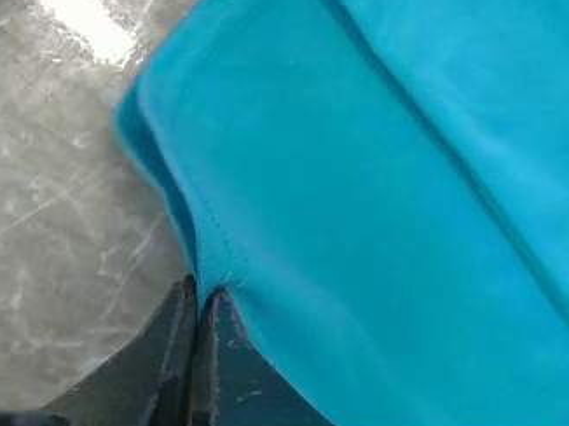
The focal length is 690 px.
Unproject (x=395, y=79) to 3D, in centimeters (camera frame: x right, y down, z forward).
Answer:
(4.4, -5.4, 28.0)

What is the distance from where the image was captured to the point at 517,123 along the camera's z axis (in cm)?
30.7

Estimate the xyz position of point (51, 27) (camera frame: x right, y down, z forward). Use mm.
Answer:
(-83, -67, 239)

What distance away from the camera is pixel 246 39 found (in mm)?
261

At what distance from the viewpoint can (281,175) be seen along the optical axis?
0.895 ft

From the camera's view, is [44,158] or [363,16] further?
[363,16]

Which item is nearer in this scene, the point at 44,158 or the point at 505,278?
the point at 44,158

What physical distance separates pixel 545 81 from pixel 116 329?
213mm

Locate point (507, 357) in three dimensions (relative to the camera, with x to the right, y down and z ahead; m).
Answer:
(0.102, 0.066, 0.321)

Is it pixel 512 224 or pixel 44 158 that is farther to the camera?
pixel 512 224

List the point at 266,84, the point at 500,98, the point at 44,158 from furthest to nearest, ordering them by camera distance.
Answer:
the point at 500,98 > the point at 266,84 > the point at 44,158

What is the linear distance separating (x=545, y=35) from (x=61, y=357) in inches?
9.60

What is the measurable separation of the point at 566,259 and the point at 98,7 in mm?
232

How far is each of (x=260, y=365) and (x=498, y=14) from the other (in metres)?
0.245

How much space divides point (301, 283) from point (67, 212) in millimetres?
97

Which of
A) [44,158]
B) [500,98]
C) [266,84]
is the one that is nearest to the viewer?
[44,158]

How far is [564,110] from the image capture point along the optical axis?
314 mm

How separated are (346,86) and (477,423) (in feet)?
0.548

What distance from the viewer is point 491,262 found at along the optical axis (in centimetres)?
31.2

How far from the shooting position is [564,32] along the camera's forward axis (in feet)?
1.014

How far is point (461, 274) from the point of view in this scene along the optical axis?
1.009 feet

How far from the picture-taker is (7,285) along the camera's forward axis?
0.245 metres

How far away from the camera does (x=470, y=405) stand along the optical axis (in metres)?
0.319
